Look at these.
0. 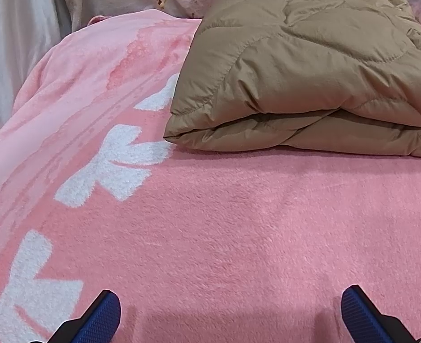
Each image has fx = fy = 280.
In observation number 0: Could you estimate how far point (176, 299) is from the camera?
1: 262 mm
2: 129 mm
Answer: 2
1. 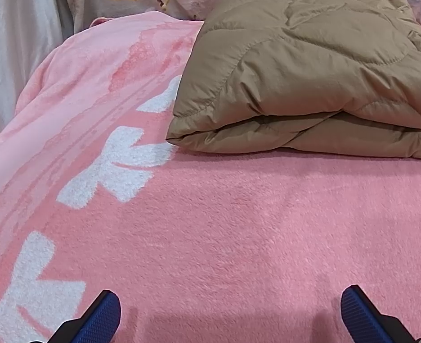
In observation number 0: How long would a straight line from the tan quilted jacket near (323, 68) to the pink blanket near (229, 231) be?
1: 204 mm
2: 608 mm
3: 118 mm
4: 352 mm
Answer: 3
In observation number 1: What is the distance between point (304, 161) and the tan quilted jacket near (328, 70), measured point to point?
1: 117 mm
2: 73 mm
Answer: 2
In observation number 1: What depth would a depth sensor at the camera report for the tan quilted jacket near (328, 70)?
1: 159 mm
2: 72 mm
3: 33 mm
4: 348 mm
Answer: 1
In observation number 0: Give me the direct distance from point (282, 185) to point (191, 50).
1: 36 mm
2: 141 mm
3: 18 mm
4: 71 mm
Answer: 2
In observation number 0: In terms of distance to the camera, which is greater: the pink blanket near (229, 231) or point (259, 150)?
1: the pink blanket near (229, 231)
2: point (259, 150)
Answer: 2
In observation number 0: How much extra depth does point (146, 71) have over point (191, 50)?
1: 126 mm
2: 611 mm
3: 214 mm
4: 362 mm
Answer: 3
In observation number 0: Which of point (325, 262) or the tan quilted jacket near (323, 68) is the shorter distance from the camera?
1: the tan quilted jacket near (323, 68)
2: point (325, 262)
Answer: 2
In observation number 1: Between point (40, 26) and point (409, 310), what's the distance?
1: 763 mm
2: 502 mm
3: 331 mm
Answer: 1
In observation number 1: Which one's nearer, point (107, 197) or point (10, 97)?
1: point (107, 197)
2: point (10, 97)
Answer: 1
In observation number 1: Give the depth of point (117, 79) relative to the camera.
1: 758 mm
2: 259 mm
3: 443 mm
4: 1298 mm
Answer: 3
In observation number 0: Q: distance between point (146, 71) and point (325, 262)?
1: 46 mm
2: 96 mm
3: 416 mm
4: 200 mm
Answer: 3
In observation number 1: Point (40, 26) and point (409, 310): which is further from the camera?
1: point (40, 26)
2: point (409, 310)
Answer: 1
